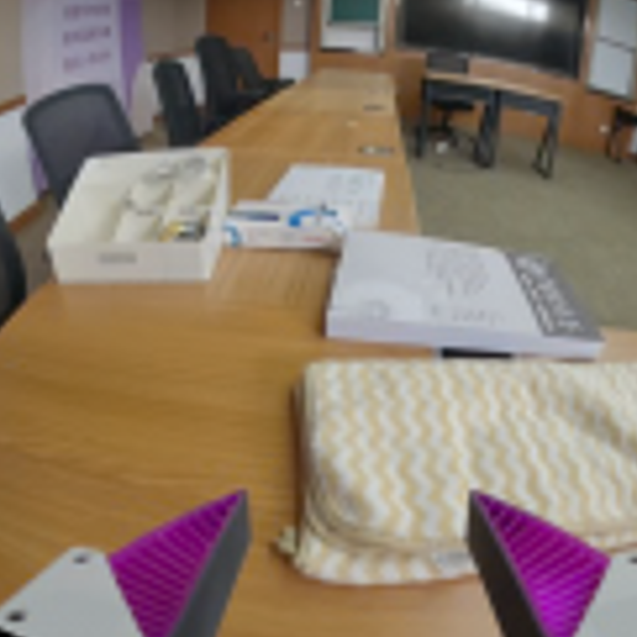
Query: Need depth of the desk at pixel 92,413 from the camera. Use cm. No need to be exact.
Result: 35 centimetres
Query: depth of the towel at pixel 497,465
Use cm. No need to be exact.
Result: 29 centimetres
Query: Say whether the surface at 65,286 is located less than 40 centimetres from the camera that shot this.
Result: no
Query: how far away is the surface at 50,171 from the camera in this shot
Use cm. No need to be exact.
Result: 109 centimetres
